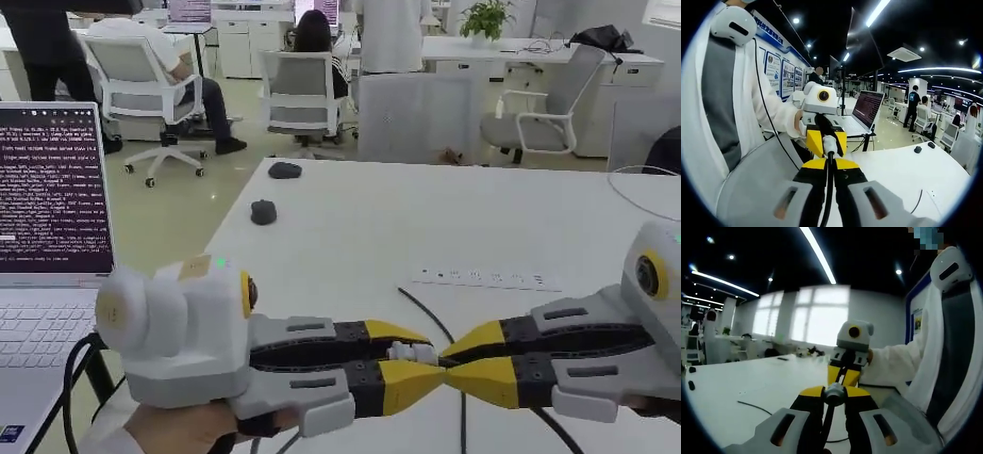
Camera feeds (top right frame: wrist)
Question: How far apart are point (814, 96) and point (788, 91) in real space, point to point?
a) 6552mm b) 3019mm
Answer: b

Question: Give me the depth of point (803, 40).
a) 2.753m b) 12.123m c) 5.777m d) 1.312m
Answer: a

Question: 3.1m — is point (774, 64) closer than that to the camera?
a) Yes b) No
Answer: a

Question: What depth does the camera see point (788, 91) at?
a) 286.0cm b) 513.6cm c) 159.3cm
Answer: a

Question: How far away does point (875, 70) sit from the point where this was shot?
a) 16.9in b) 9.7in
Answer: a

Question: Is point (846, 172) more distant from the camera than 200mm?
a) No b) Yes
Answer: a

